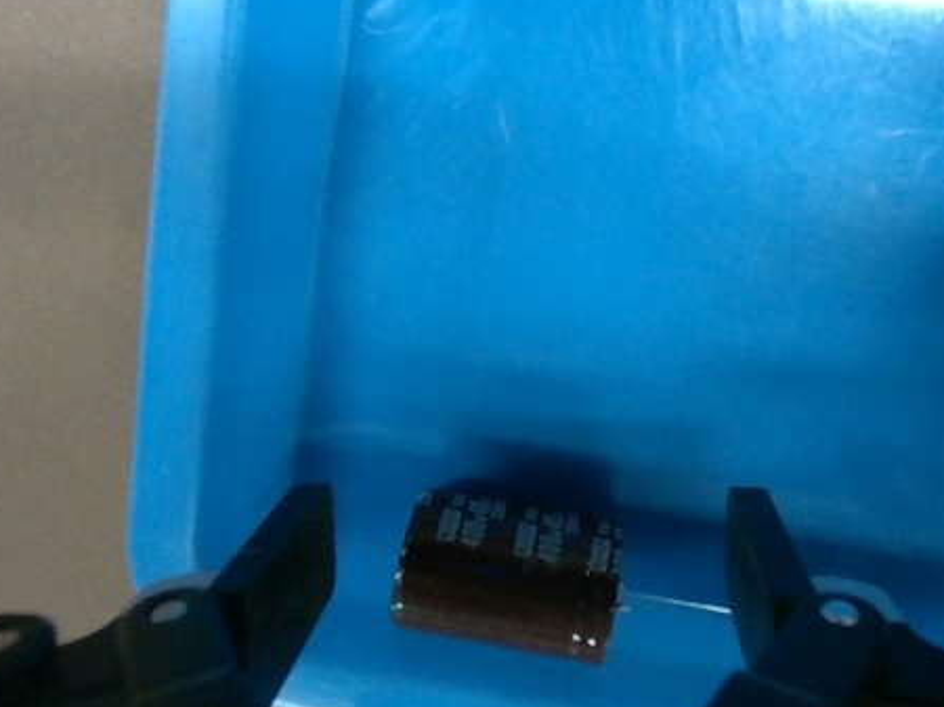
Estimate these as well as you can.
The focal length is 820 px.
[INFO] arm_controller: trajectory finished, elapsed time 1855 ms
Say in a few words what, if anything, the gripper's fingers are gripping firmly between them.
Nothing
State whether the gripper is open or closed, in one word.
Open
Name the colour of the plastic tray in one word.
Blue
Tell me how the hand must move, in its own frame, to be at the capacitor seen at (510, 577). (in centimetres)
0.4 centimetres to the left, 0.8 centimetres down, 0.1 centimetres forward
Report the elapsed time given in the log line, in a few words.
1855 ms
